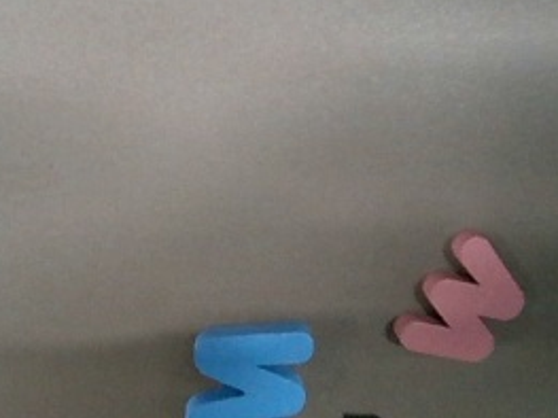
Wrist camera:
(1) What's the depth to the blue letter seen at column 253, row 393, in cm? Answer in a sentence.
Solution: The depth of the blue letter seen at column 253, row 393 is 22.6 centimeters.
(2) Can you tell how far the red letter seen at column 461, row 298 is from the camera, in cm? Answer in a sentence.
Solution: The depth of the red letter seen at column 461, row 298 is 22.7 centimeters.
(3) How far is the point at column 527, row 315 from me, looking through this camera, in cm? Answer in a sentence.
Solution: Along the camera's viewing axis, the point at column 527, row 315 is 23.9 centimeters out.
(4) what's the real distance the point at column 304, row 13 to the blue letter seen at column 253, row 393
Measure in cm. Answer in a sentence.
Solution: The segment joining the point at column 304, row 13 and the blue letter seen at column 253, row 393 has a length of 10.2 centimeters.
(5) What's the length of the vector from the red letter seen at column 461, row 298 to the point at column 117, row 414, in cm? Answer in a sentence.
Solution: Measured point to point, the red letter seen at column 461, row 298 and the point at column 117, row 414 are 9.9 centimeters apart.
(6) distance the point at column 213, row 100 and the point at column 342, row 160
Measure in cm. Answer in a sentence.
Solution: The 3D distance between the point at column 213, row 100 and the point at column 342, row 160 comes to 3.8 centimeters.
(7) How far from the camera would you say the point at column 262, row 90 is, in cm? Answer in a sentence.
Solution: The point at column 262, row 90 sits 21.5 centimeters from the camera.
